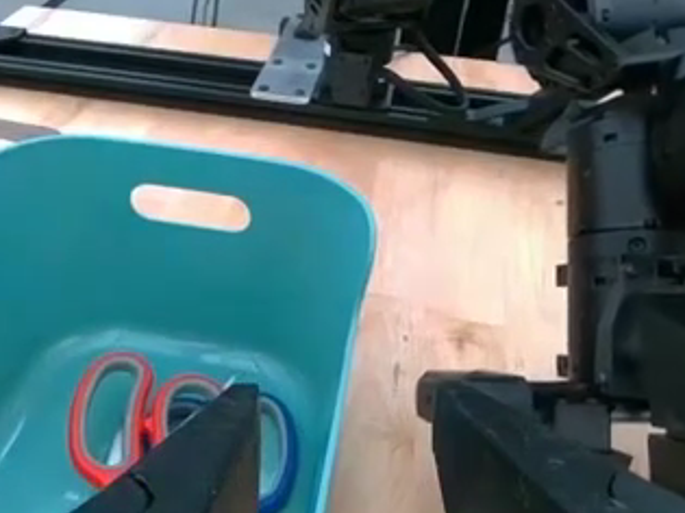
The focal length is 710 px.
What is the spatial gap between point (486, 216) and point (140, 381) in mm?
288

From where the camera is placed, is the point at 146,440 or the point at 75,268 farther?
the point at 75,268

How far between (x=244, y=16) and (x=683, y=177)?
2.757 meters

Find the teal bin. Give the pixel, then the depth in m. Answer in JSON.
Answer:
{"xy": [11, 348], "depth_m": 0.340}

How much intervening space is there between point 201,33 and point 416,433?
507 millimetres

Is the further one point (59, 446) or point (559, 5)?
point (59, 446)

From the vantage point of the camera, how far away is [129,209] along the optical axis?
34.4 centimetres

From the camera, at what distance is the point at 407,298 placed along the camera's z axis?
17.28 inches

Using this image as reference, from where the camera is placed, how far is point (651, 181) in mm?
259

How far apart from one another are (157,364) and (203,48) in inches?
16.13

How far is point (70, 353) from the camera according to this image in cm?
36.5

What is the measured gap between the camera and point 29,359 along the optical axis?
35.2cm

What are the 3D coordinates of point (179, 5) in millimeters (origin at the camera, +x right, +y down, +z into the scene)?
(-703, -1073, 2988)

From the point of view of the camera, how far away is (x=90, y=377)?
0.316m

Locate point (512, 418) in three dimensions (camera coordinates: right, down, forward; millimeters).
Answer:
(21, 21, 91)

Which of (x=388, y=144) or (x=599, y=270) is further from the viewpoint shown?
(x=388, y=144)

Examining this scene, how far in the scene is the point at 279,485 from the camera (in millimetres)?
315

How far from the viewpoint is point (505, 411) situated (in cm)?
9.4
